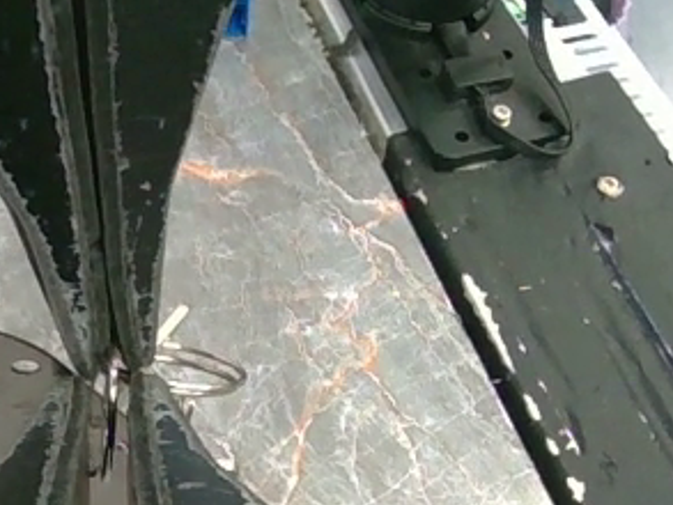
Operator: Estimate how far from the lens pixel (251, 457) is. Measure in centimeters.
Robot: 37.1 cm
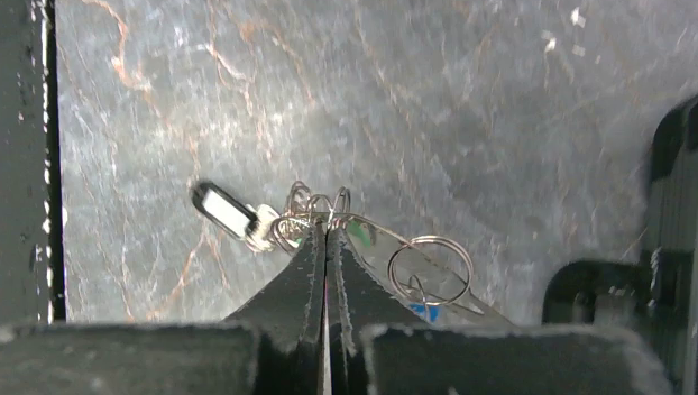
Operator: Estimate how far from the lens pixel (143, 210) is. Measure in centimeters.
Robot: 31.0 cm
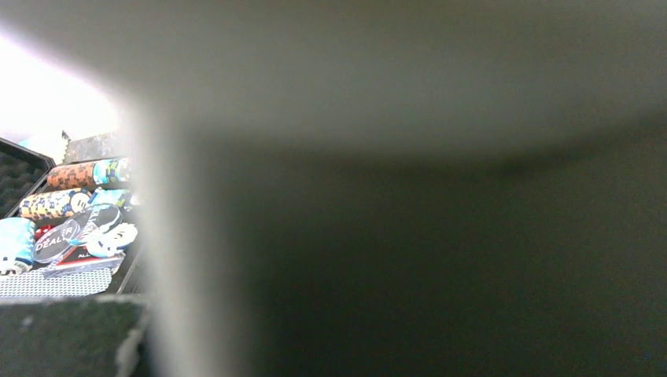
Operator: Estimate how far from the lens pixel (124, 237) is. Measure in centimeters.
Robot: 36.2 cm
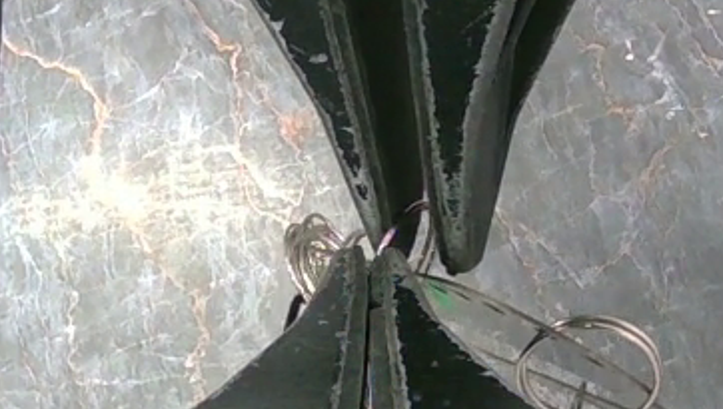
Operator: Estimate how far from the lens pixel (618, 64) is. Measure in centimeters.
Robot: 37.4 cm
